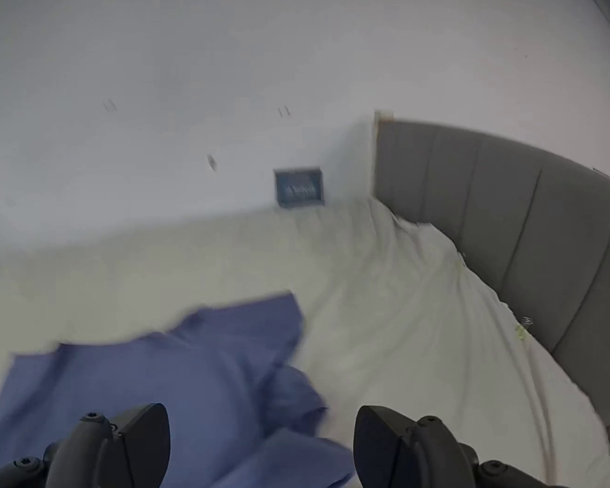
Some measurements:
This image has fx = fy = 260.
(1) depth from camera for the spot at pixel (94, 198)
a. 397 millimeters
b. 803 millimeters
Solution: b.
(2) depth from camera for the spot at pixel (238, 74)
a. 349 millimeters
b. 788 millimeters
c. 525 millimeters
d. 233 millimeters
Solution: b.
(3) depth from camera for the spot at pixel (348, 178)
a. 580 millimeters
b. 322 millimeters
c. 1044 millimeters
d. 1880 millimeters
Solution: c.
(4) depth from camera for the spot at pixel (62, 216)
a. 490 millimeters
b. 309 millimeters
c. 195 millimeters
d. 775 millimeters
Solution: d.
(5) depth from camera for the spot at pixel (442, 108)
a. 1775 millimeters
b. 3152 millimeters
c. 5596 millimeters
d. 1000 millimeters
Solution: d.
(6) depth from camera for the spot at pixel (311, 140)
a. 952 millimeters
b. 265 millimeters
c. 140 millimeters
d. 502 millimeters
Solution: a.
